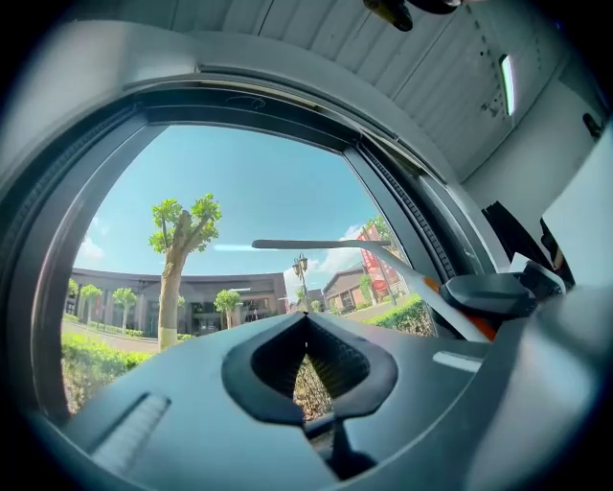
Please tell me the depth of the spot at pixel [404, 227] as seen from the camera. roughly 12.7 inches
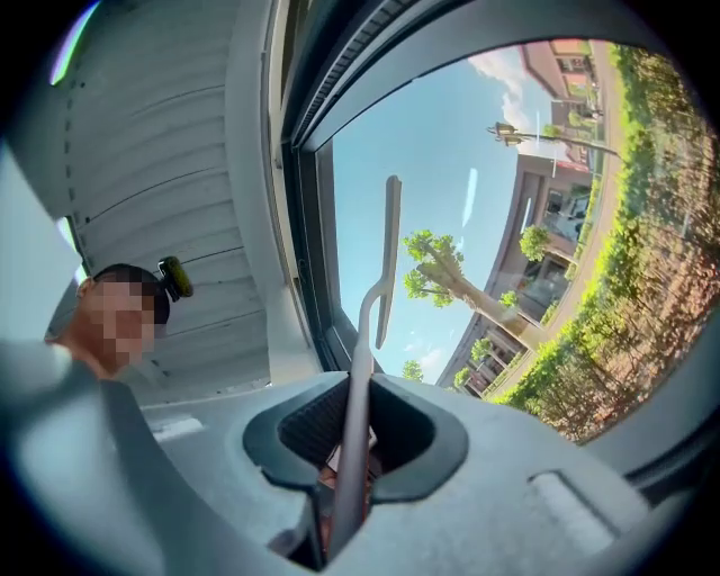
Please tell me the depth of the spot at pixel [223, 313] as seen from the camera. roughly 56.2 inches
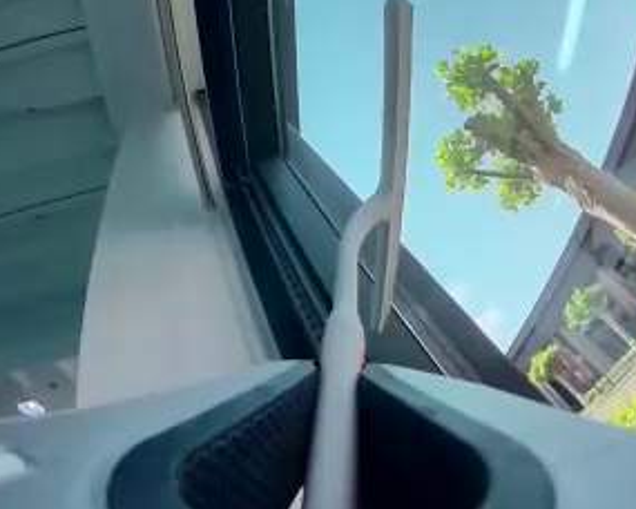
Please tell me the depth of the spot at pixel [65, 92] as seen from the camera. roughly 42.5 inches
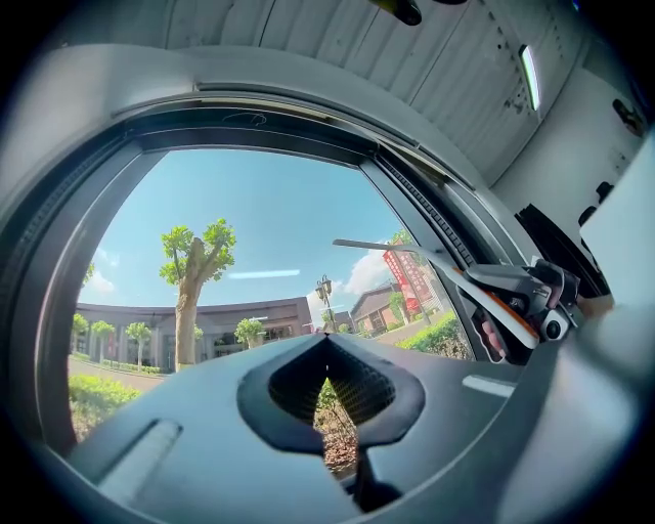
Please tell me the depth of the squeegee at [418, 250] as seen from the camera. roughly 8.1 inches
